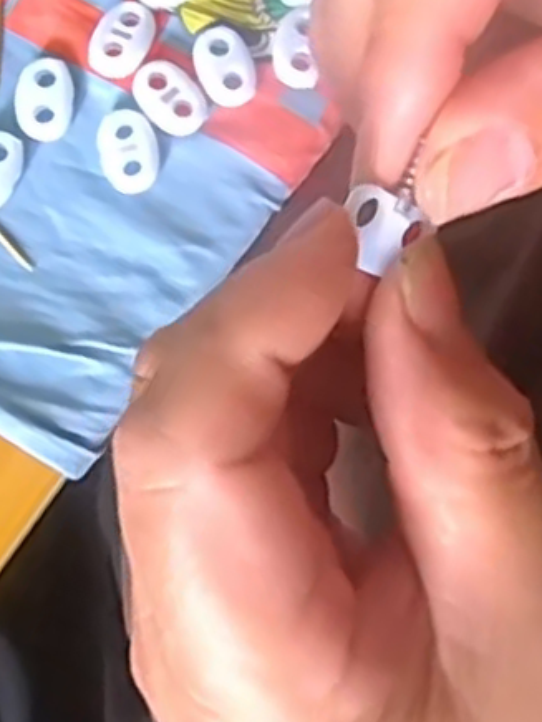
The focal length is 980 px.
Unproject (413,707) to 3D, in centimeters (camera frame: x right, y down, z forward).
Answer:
(1.8, 4.5, 14.0)

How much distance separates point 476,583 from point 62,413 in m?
0.14

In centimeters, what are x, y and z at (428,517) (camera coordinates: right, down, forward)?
(2.2, 2.1, 14.5)

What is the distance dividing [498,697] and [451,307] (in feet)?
0.18

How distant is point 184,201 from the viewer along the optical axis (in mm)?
259

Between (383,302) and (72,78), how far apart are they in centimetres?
14.8

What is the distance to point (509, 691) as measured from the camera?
0.15 m

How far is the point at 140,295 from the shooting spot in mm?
256

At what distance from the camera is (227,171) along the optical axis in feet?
0.85

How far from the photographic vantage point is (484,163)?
0.14 meters

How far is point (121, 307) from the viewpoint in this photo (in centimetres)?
25.6

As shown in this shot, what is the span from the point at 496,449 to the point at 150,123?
0.15m

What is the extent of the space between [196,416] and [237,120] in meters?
0.15

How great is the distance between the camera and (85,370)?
0.25 m

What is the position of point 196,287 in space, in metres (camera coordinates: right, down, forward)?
(-0.020, -0.020, 0.257)

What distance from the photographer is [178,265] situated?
0.843ft

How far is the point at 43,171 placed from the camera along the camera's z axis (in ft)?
0.84

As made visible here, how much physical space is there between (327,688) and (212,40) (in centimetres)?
18.0
